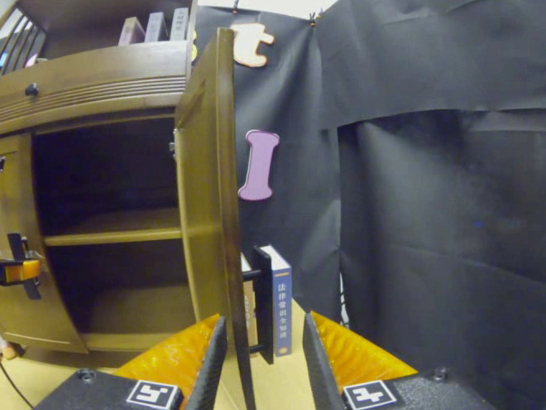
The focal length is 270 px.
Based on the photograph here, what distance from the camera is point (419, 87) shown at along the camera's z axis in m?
0.557

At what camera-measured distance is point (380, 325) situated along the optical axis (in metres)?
0.750

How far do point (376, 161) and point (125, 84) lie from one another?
0.693 metres

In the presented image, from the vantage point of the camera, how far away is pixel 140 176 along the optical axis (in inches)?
25.22

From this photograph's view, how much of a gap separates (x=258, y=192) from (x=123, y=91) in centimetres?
81.6

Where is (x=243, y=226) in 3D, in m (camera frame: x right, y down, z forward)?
(-0.127, 0.105, 1.141)

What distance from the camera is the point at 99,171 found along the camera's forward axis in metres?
0.599

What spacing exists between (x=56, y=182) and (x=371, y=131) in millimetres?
943

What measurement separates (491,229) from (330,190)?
2.597 feet

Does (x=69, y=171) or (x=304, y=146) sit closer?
(x=69, y=171)

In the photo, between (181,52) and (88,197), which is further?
(88,197)

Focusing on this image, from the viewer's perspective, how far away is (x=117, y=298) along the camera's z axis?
62.6cm

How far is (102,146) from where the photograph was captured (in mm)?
588

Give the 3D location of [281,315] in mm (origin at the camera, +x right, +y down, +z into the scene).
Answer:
(21, 275, 542)

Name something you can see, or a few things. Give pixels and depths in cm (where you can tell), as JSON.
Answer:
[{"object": "blue book", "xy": [280, 307], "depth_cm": 53.7}, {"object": "worktop", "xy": [22, 377]}]

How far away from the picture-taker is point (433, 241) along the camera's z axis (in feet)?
1.933

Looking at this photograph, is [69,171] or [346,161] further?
[346,161]

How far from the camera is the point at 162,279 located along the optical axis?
2.465 ft
